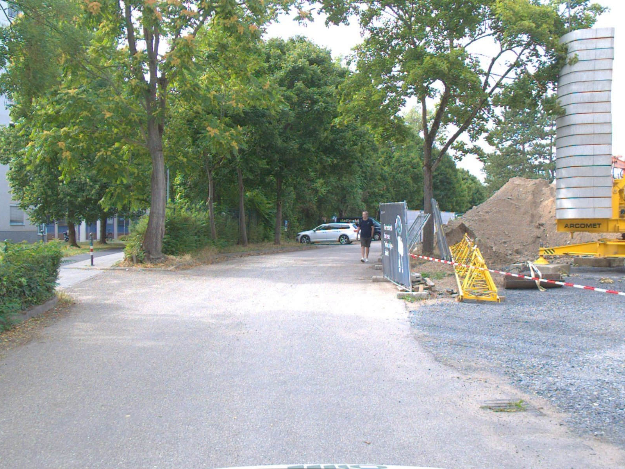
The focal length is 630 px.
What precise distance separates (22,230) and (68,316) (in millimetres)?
44171

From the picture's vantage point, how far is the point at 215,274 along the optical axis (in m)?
18.1

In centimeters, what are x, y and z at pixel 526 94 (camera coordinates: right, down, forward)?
(602, -376, 1780)

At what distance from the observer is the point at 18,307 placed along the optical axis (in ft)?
29.1

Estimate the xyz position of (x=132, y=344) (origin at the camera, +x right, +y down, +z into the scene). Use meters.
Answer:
(-2.29, 1.32, 7.99)

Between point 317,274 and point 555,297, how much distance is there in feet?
23.7

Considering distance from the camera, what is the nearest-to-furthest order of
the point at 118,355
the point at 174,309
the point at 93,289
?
the point at 118,355 → the point at 174,309 → the point at 93,289

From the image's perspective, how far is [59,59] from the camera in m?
9.69

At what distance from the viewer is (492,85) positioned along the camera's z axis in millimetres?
22143

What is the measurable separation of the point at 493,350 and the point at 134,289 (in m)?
8.97

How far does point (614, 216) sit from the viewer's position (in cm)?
1820

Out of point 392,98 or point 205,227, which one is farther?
point 205,227

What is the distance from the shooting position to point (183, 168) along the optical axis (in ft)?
69.9

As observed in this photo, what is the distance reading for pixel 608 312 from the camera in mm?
11608

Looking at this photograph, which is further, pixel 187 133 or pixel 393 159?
pixel 393 159

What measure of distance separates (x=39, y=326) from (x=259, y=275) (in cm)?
954

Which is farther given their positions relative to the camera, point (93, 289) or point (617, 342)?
point (93, 289)

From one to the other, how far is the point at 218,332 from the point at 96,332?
1691mm

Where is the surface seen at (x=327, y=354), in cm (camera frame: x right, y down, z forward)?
(17, 138, 762)

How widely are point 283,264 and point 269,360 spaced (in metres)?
14.7

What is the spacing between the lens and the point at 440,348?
8.13 m

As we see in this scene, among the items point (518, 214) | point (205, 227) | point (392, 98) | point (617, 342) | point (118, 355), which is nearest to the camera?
point (118, 355)

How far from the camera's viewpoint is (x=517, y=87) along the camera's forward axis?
58.0 feet
